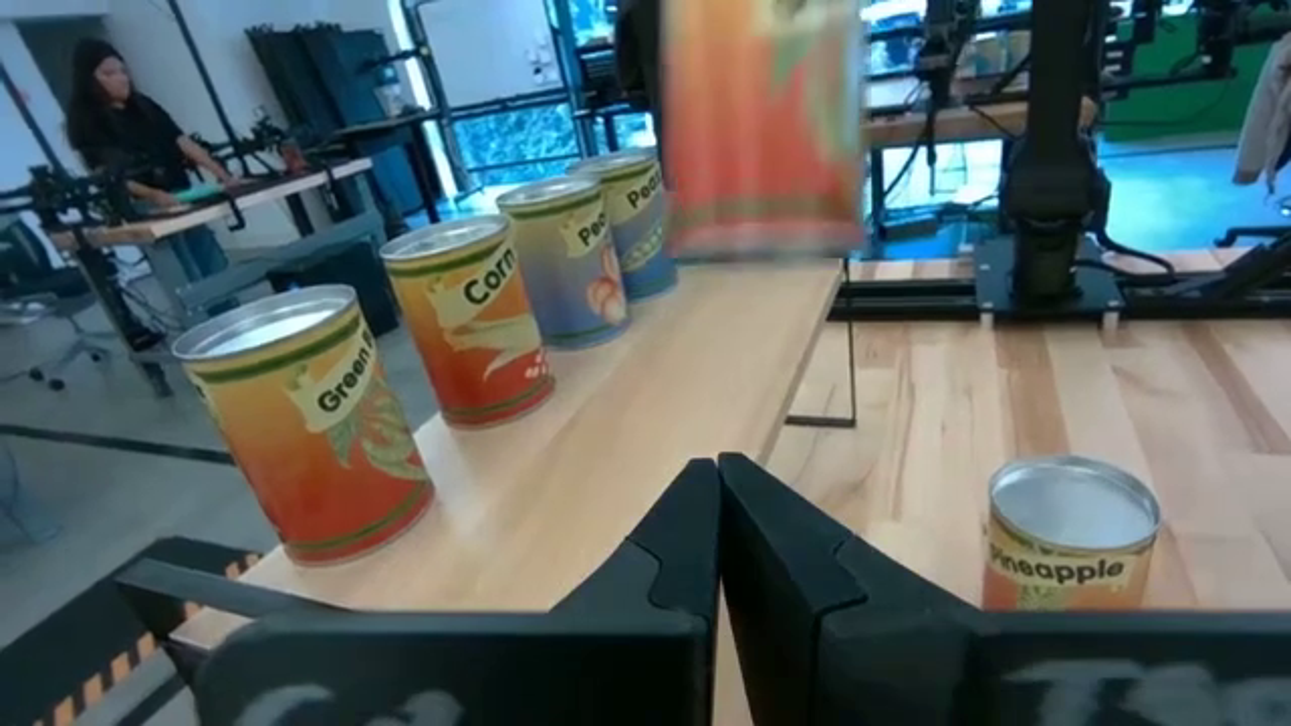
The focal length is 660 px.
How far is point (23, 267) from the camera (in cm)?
340.5
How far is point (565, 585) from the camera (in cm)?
23.4
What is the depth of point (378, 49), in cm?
401.1
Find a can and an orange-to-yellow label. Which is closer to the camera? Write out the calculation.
Can: pixel (285, 372), depth ≈ 23.5 cm
Orange-to-yellow label: pixel (1041, 577), depth ≈ 29.0 cm
Depths: 23.5 < 29.0
Closer to the camera: can
